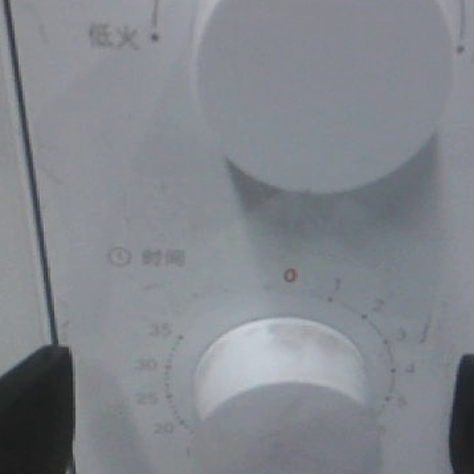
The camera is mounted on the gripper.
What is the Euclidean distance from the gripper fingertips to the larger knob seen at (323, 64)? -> About 6.1 centimetres from the larger knob seen at (323, 64).
